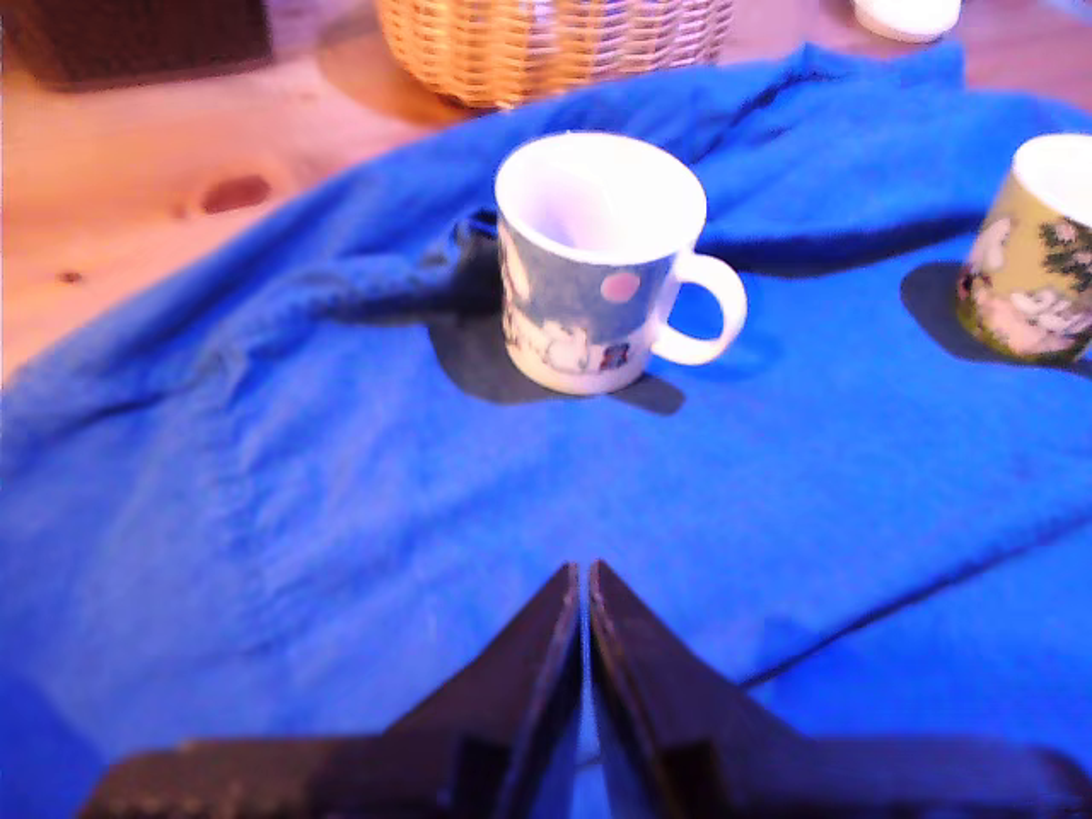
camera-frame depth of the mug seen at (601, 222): 33.5 cm
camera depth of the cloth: 29.1 cm
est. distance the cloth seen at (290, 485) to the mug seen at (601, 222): 16.9 cm
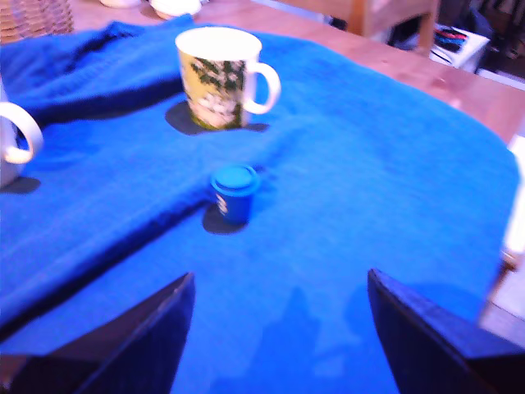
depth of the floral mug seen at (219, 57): 34.7 cm
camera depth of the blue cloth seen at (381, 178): 35.5 cm
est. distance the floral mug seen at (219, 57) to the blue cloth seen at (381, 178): 19.2 cm
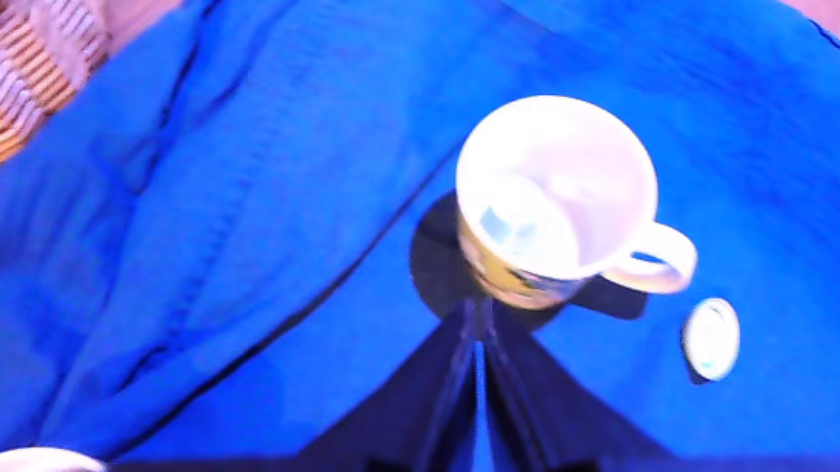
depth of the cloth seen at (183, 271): 31.1 cm
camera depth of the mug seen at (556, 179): 28.6 cm
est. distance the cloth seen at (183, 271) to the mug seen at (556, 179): 17.0 cm
